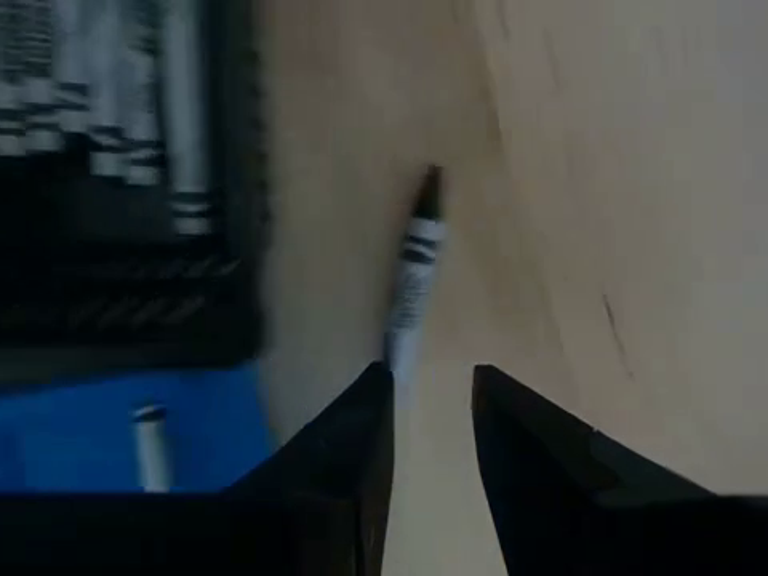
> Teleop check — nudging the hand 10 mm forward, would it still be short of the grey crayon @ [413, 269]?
yes
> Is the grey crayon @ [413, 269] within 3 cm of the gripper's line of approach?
yes
